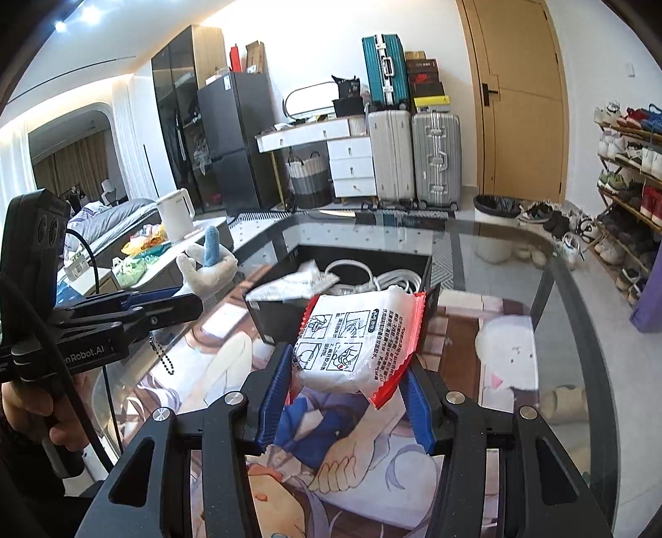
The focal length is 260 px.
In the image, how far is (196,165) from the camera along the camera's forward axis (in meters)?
2.442

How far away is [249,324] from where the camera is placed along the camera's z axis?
0.332 m

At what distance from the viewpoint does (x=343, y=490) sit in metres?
0.141

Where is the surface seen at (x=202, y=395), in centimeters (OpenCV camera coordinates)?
(-14.7, 13.8, 23.7)

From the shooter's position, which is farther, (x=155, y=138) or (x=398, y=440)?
(x=155, y=138)

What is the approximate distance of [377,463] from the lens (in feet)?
0.517

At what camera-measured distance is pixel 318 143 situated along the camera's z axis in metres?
2.238

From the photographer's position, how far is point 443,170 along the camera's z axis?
1598 mm

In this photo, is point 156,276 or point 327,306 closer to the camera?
point 327,306

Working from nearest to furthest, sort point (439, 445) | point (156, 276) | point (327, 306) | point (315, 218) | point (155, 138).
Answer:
point (439, 445), point (327, 306), point (315, 218), point (156, 276), point (155, 138)

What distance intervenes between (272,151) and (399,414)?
2398 millimetres

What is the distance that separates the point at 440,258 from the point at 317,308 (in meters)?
0.354

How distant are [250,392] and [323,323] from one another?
0.052m

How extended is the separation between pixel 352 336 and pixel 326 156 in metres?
2.240

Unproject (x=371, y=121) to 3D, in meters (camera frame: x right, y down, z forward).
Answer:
(0.278, -1.063, 1.613)

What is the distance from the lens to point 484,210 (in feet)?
3.258

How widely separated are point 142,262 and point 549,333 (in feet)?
3.944

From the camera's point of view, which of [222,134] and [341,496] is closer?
[341,496]

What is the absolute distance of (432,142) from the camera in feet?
5.002

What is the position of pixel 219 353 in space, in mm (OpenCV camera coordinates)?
(-142, 104, 291)

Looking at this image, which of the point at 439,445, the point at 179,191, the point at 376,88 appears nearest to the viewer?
the point at 439,445

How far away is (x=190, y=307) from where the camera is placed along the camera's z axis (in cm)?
15.9

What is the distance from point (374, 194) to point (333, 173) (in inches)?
14.39
